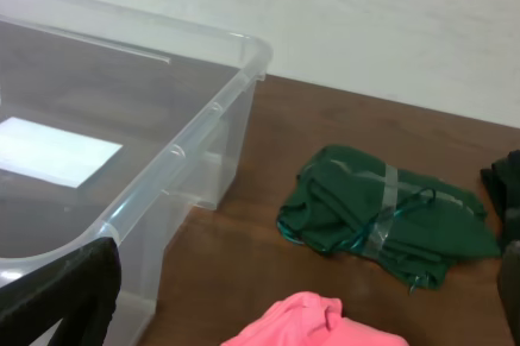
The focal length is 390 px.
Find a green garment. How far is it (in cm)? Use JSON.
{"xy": [331, 211], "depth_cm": 31.6}
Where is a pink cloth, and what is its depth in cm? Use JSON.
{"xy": [302, 321], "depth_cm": 23.2}
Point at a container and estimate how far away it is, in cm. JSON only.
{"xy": [133, 79], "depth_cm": 37.4}
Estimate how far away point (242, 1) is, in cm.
57.4
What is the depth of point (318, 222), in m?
0.312
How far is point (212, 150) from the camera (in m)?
0.298
